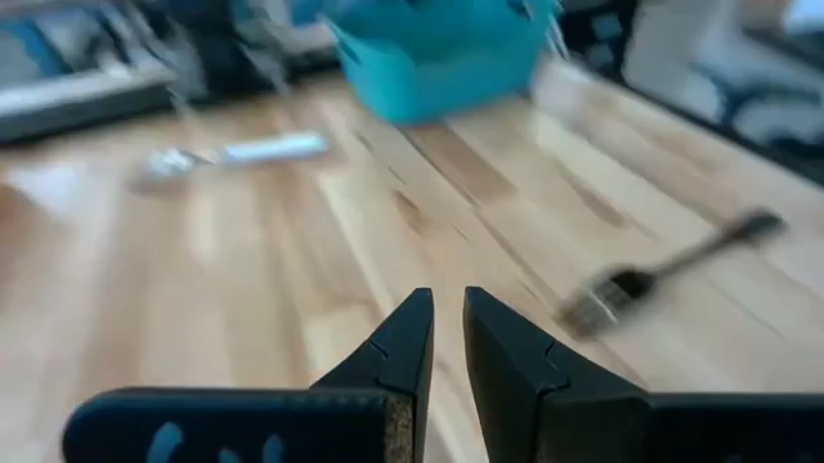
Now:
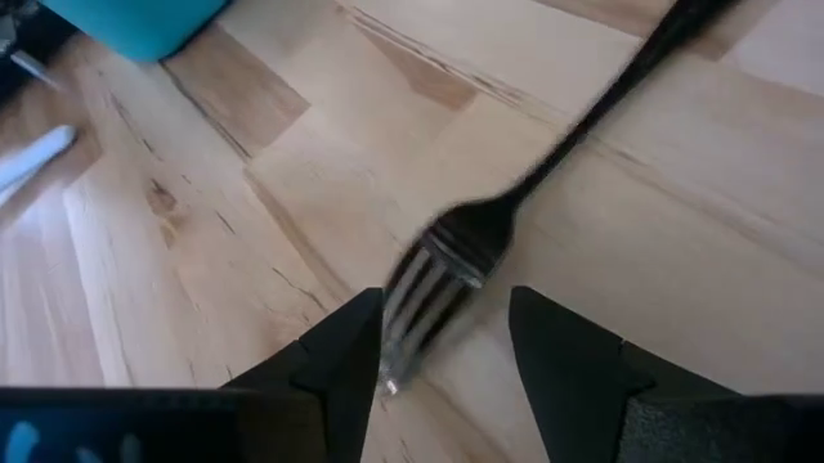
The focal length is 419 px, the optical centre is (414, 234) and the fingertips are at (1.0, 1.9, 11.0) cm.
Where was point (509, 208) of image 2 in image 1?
[654, 277]
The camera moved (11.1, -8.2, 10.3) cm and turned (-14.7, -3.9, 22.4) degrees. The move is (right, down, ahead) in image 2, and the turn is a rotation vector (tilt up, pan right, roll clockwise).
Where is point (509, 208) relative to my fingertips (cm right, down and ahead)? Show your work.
Match in image 1: (654, 277)
Lens distortion: small
Corrected for the turn = (654, 277) rotated by (14.7, 3.9, -22.4) degrees = (679, 62)
Shift in x = 679 − 509 = 170 px
Pixels from centre = 679 − 414 = 265 px
Depth = (focal length × move right − pixels from centre × move ahead) / shift = (419 × 11.1 − 265 × 10.3) / 170 = (4650.9 − 2729.5) / 170 = 1921.4 / 170 = 11.3 cm
Right of the camera = (x − centre x) × depth / focal length = (509 − 414) × 11.3 / 419 = 2.6 cm
Down from the camera = (y − centre y) × depth / focal length = (208 − 234) × 11.3 / 419 = -0.7 cm
Offset = (right, down, depth) − fingertips = (2.6, -0.7, 11.3) − (1.0, 1.9, 11.0) = (1.6, -2.6, 0.3) cm
Would the fingertips close on that exact spot? no
